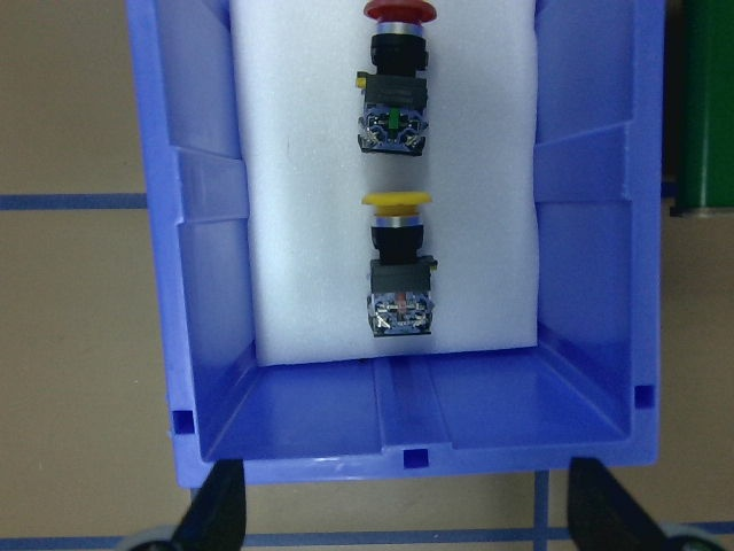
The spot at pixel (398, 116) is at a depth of 0.27 m.
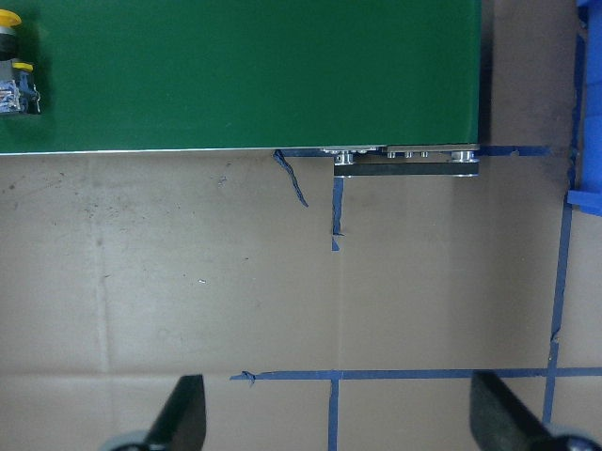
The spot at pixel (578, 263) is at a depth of 0.46 m.
